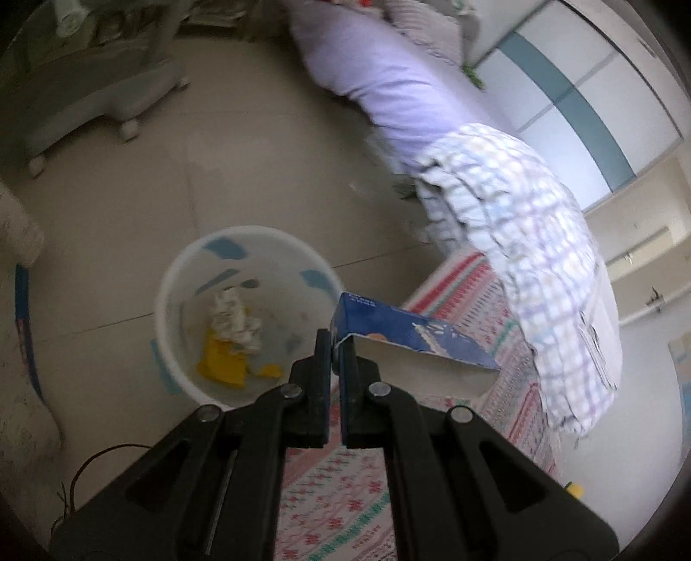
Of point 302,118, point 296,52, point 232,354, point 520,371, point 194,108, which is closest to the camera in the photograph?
point 232,354

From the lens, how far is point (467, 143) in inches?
17.01

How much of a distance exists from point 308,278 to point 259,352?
0.151m

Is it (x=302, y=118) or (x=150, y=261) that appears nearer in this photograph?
(x=150, y=261)

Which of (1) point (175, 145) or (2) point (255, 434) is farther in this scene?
(1) point (175, 145)

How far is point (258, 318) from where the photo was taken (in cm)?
36.6

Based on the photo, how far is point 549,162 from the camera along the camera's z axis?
155.2 cm

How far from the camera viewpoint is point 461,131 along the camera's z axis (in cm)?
46.8

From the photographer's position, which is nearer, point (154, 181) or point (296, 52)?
point (154, 181)

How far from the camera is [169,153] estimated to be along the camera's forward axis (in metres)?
0.550

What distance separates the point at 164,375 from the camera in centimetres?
39.2

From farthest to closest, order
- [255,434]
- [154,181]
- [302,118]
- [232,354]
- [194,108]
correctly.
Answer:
[302,118] > [194,108] > [154,181] > [232,354] > [255,434]

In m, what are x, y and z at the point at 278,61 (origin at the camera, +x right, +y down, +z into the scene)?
(-0.273, -1.014, 0.965)

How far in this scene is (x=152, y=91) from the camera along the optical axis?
0.489m

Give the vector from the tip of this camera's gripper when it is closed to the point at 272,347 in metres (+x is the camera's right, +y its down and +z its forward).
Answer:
(-0.093, 0.077, 0.242)

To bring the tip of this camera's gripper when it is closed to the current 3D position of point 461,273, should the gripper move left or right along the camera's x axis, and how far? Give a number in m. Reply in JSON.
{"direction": "right", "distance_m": 0.197}

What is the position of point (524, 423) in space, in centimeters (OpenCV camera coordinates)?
(37.0, 29.8, 35.2)

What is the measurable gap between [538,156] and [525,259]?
0.277 metres

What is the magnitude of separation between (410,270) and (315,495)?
722mm

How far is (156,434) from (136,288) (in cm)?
29.0

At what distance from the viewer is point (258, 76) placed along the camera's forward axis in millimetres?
849

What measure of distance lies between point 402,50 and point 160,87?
0.739 meters

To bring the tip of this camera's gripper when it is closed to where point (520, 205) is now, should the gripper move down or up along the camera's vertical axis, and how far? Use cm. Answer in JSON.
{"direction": "up", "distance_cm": 15.3}

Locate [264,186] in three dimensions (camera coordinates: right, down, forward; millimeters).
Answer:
(-187, -225, 663)

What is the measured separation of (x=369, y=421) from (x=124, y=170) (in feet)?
2.408

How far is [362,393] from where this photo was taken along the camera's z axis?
80mm

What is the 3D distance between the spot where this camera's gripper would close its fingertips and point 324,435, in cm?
6.6
